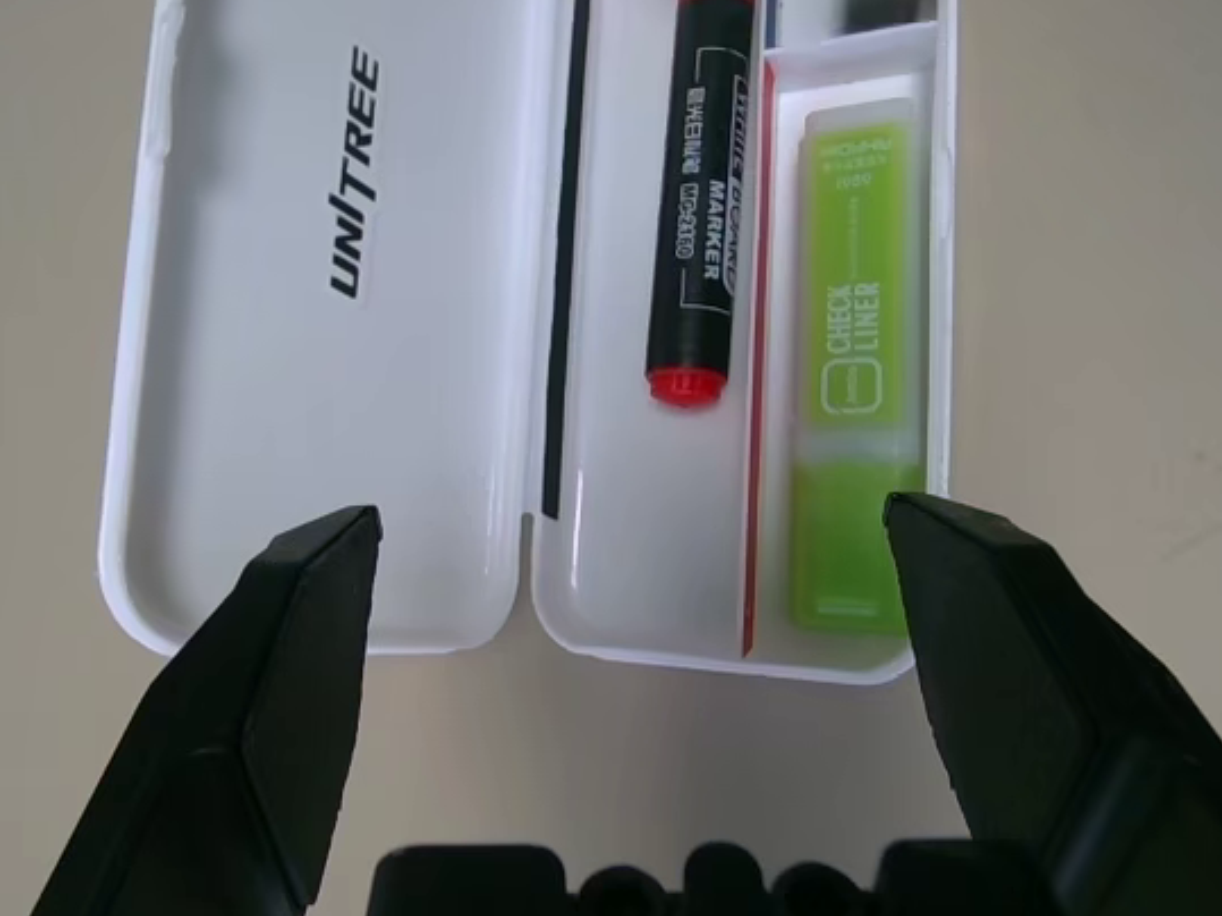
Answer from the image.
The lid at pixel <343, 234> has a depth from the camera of 18 cm.
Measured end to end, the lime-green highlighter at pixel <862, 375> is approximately 11 cm.
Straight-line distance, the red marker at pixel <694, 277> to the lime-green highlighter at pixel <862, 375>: 4 cm.
